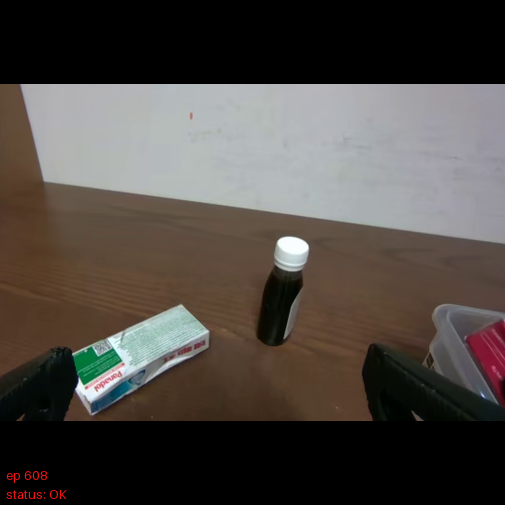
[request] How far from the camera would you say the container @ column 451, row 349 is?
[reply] 19.3 cm
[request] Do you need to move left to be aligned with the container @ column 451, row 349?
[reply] Nope
